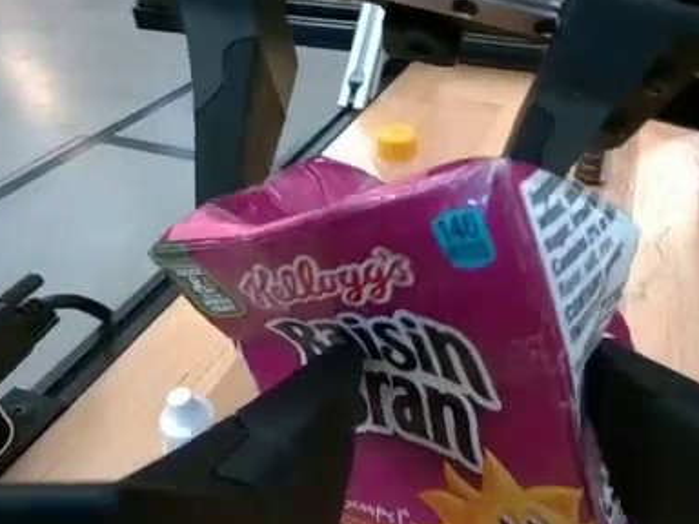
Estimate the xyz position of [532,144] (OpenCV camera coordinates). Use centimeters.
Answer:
(3.9, -2.5, 12.1)

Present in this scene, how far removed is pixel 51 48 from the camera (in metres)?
3.152

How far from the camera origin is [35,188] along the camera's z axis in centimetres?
205.3

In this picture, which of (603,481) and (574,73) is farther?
(574,73)

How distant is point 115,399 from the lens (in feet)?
0.725

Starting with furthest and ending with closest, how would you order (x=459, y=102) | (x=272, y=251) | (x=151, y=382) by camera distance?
(x=459, y=102)
(x=151, y=382)
(x=272, y=251)

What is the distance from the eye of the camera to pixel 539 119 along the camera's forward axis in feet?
0.394

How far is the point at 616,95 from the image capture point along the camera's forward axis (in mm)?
112

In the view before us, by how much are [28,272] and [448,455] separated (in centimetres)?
182.2

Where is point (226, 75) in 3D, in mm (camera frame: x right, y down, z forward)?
(-23, -36, 115)

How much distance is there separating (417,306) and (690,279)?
0.699 ft

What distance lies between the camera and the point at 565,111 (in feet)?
0.384

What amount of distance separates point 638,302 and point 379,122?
0.212 m

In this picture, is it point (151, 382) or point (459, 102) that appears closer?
point (151, 382)

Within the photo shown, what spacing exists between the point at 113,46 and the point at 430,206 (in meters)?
3.487

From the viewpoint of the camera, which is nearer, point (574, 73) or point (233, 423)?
point (233, 423)

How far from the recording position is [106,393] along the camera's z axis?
0.223 metres

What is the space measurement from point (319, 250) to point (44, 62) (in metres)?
3.381

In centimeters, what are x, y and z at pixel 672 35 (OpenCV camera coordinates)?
(6.0, -4.3, 10.4)

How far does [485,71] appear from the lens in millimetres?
449

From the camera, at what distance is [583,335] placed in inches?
3.30

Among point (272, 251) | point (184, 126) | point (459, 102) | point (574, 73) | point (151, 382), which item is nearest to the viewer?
point (272, 251)

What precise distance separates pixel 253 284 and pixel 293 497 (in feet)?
0.131
